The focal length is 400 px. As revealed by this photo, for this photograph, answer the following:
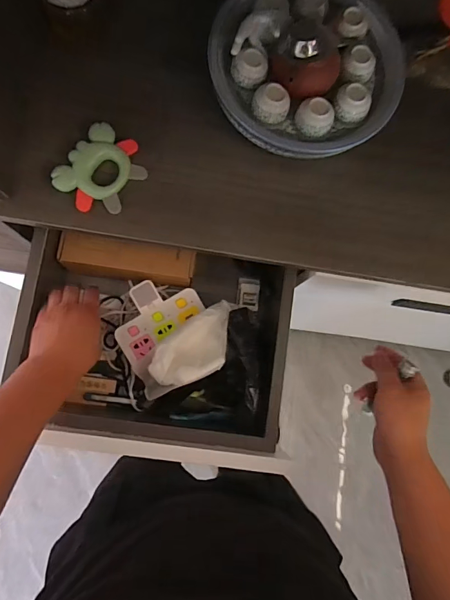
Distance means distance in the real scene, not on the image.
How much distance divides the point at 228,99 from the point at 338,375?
1243 mm

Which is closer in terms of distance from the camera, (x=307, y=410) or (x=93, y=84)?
(x=93, y=84)

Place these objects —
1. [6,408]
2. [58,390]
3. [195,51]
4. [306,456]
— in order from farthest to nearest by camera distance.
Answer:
[306,456], [195,51], [58,390], [6,408]

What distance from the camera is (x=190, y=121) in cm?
50.0

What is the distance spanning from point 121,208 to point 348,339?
1.26m

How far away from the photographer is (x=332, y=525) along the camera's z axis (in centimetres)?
136.8

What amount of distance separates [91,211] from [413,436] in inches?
18.04

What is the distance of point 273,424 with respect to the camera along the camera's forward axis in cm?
53.5

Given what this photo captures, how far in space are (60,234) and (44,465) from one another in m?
1.07

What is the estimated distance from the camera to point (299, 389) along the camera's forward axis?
1516 mm

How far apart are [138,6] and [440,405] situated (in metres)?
1.65

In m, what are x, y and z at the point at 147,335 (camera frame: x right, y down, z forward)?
(-0.118, 0.055, 0.609)

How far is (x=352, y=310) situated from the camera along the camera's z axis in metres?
1.49

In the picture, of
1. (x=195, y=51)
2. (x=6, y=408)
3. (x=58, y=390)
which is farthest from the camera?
(x=195, y=51)

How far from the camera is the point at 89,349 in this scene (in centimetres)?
51.3

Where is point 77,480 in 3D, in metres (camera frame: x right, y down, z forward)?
(-0.514, 0.628, 1.375)

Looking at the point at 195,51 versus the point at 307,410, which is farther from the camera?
the point at 307,410

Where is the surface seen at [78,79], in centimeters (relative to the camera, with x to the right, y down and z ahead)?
(-18.2, -27.4, 49.3)

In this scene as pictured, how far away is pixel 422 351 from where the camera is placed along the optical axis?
156.0 cm

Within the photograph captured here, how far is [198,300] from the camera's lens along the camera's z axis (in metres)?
0.63

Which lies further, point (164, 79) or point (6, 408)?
point (164, 79)

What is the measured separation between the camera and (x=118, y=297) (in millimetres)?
650

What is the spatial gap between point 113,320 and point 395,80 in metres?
0.52
